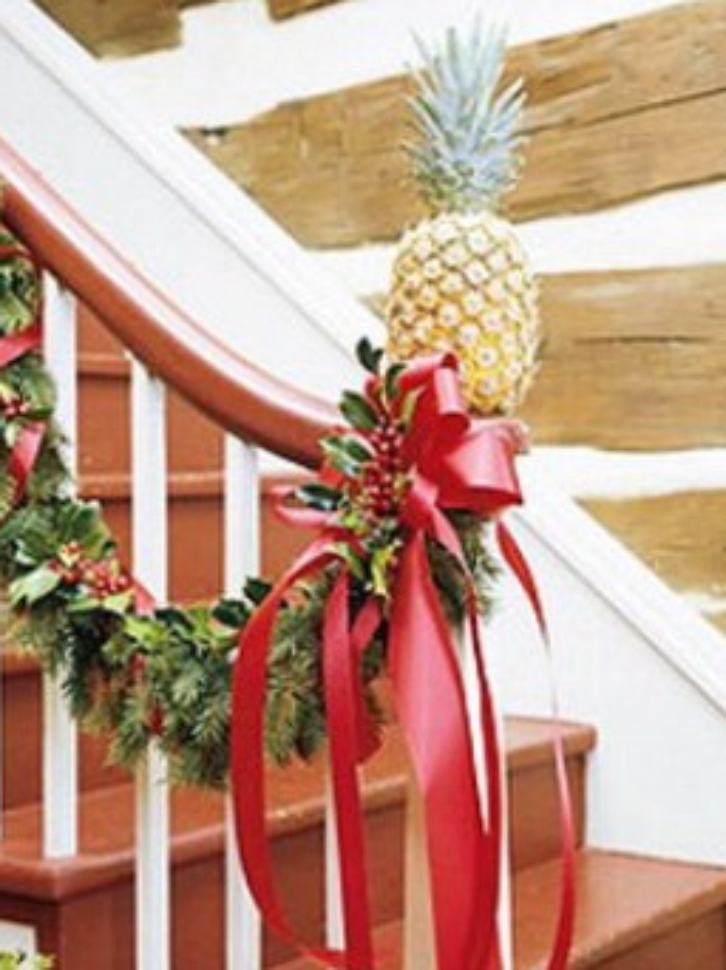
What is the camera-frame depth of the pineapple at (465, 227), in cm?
153.6
